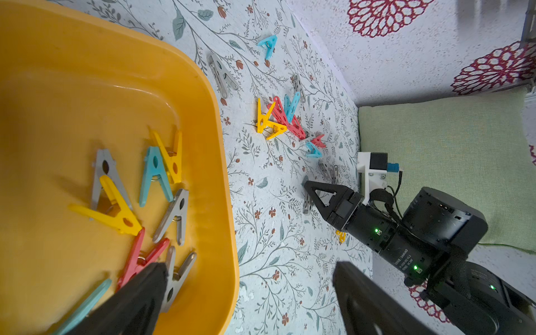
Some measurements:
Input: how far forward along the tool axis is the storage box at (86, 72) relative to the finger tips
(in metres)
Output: Approximately 0.111 metres.
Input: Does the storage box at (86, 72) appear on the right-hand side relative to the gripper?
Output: No.
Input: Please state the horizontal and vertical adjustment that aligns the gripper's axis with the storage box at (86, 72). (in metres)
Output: 0.140 metres left / 0.083 metres up.
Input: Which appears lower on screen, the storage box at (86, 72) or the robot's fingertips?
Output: The robot's fingertips.
